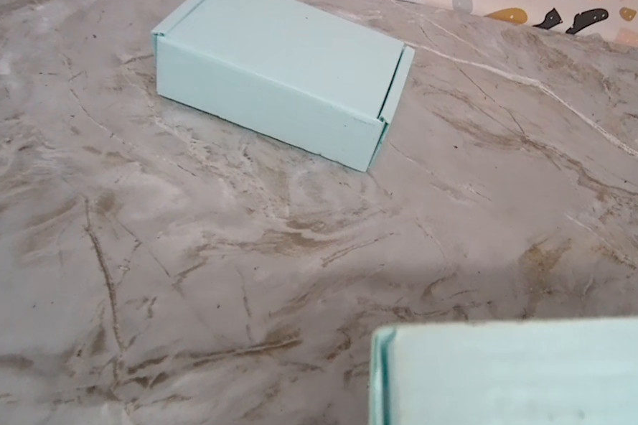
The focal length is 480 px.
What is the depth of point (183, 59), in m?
0.305
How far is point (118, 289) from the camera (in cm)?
23.8
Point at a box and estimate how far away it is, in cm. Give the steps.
Position in the image: (283, 68)
Edges: (161, 22), (395, 111)
Size in pixels = sqrt((395 - 161)**2 + (111 - 22)**2) = 250 px
True size ~ 15.8 cm
Depth = focal length * true size / size in pixels = 480 * 15.8 / 250 = 30.3 cm
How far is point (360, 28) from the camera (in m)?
0.370
